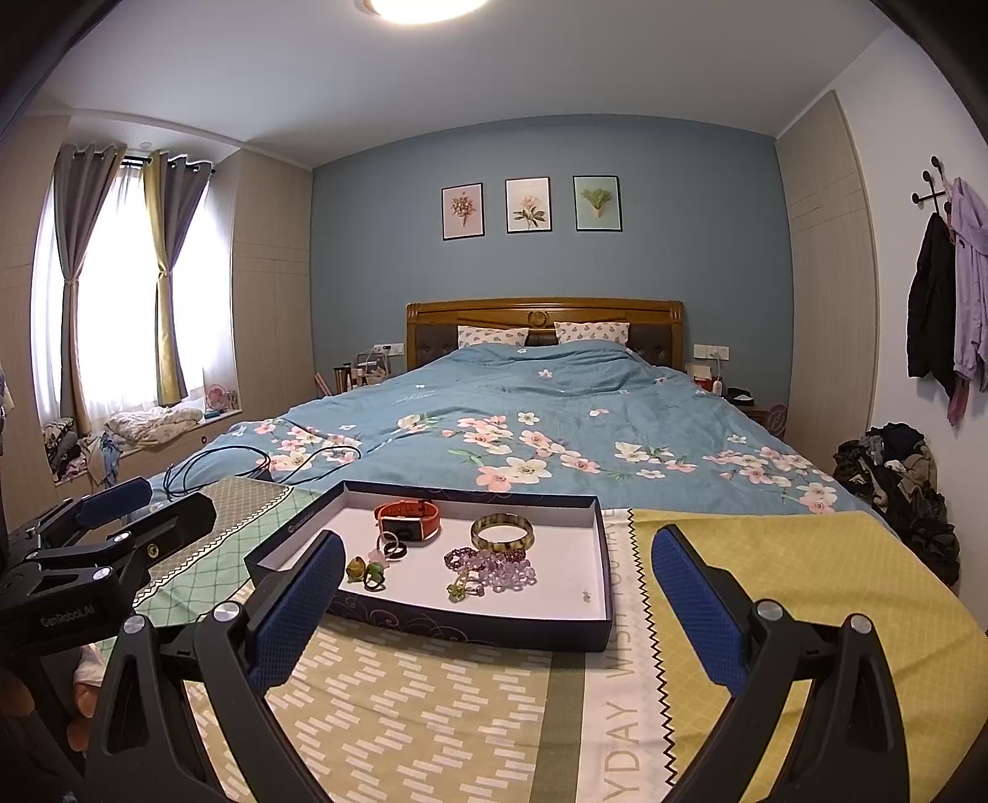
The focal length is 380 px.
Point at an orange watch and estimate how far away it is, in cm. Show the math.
Position in the image: (417, 525)
Opposite edges: (376, 521), (439, 521)
Size in pixels = 439 − 376 = 63 px
Physical size ≈ 6.3 cm
Distance from the camera = focal length × physical size ÷ size in pixels = 380 × 6.3 ÷ 63 = 38.0 cm
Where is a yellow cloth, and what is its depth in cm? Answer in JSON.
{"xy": [766, 550], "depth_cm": 29.5}
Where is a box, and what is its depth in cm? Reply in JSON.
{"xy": [560, 606], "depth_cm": 26.8}
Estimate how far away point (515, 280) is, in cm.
232.3
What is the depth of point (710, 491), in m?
0.600
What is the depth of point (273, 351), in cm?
240.1
